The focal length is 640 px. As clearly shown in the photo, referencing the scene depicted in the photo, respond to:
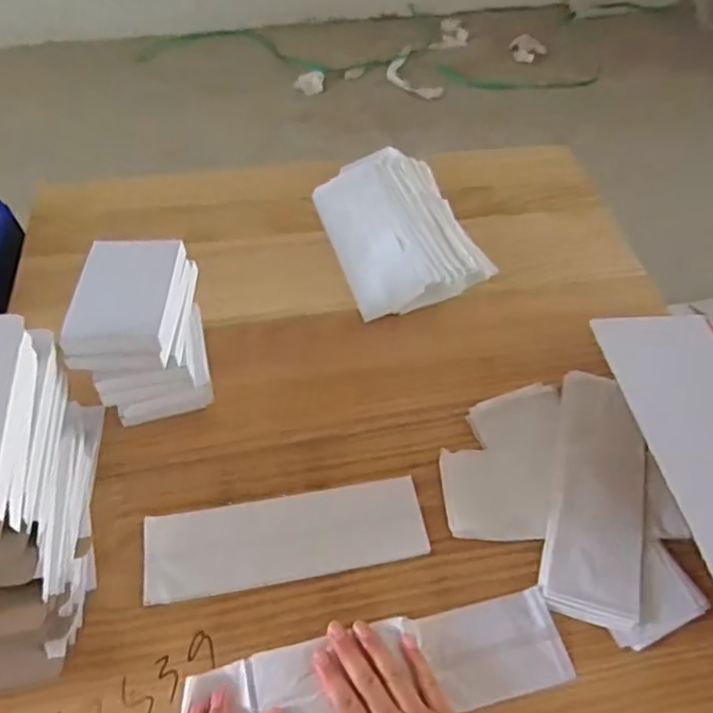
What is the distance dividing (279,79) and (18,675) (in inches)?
74.75

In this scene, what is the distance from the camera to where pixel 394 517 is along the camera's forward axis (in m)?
0.579

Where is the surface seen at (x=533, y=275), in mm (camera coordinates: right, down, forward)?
(215, -99, 778)

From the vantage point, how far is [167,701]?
49.8 centimetres

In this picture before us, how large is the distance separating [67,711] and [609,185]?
1772mm

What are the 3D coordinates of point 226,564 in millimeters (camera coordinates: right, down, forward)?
(-113, 180, 554)

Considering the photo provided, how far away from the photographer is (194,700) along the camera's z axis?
490 mm

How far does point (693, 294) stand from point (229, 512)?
1.500 m

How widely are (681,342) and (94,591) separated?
1.821ft

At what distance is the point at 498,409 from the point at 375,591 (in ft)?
0.742

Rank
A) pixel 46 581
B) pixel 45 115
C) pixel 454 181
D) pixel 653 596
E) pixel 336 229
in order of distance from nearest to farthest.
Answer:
1. pixel 46 581
2. pixel 653 596
3. pixel 336 229
4. pixel 454 181
5. pixel 45 115

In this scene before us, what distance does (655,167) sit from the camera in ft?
5.899

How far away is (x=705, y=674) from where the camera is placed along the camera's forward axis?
1.686 feet

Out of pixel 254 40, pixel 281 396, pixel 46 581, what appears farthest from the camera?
pixel 254 40

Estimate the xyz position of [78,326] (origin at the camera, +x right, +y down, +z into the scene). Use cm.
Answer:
(-23.7, -2.6, 54.3)

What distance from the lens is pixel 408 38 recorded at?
221.7 cm

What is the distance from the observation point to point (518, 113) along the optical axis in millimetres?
1976

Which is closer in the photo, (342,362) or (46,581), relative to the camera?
(46,581)

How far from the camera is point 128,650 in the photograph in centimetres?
51.9

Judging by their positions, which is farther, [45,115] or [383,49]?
[383,49]

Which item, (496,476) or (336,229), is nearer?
(496,476)

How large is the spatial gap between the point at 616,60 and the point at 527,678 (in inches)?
92.13

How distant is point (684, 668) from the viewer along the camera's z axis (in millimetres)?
518
